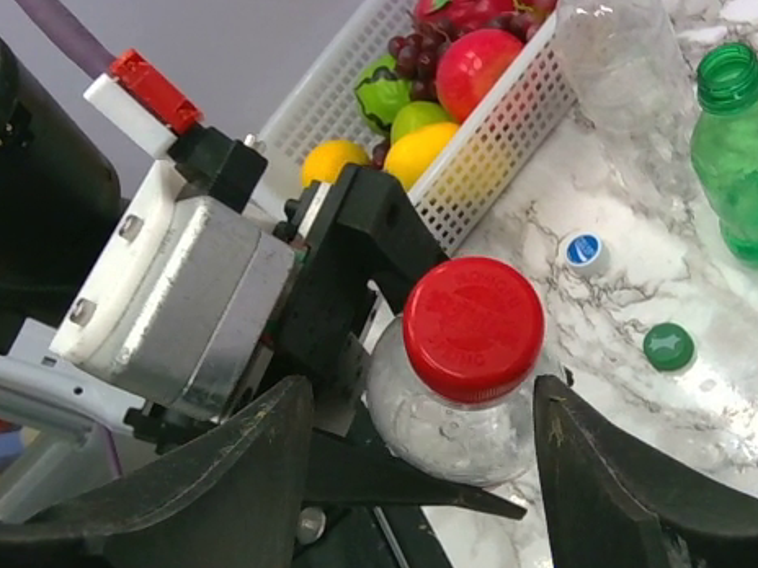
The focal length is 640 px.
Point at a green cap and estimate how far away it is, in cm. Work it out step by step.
Position in the image: (665, 345)
Opposite edges: (644, 347), (693, 347)
Size in pixels = 693 - 644 = 49 px
Real size ≈ 3.0 cm
Distance = focal length * real size / size in pixels = 640 * 3.0 / 49 = 39.2 cm
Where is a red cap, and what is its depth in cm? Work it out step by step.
Position in the image: (472, 315)
Opposite edges: (473, 258), (473, 402)
Size in pixels = 402 - 258 = 144 px
Real size ≈ 3.2 cm
Distance = focal length * real size / size in pixels = 640 * 3.2 / 144 = 14.2 cm
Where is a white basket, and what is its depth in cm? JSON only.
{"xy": [531, 98], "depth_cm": 51.1}
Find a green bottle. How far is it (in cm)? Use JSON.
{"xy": [753, 147], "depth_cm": 31.4}
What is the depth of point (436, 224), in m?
0.514
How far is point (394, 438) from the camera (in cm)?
19.2
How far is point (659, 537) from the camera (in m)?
0.060
